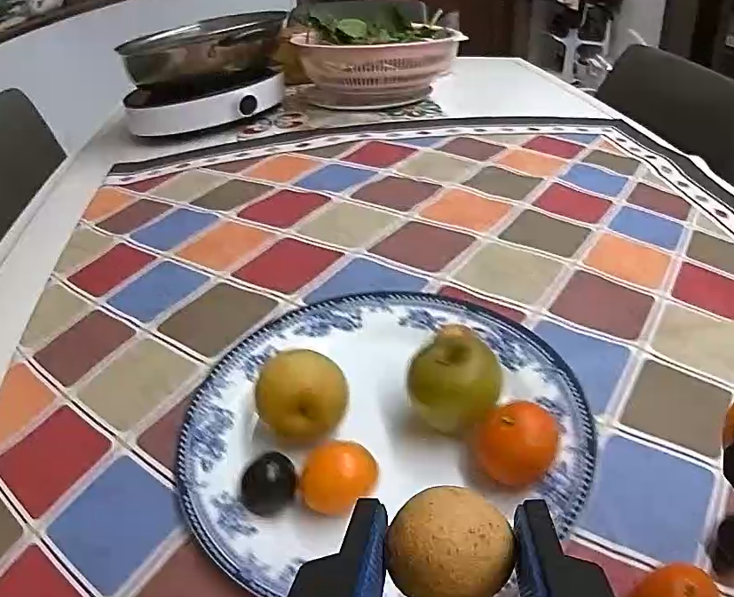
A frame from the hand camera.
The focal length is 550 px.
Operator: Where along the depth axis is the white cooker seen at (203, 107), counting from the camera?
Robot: roughly 68.7 centimetres
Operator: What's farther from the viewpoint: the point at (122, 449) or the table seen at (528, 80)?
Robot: the table seen at (528, 80)
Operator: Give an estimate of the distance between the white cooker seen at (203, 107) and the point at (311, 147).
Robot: roughly 17.7 centimetres
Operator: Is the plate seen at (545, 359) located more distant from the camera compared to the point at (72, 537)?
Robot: yes
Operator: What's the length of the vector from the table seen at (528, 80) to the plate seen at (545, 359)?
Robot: roughly 79.8 centimetres
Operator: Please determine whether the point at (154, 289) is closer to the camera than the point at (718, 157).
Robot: yes
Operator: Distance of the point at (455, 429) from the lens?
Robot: roughly 26.1 centimetres
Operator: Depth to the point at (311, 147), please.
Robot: roughly 64.8 centimetres
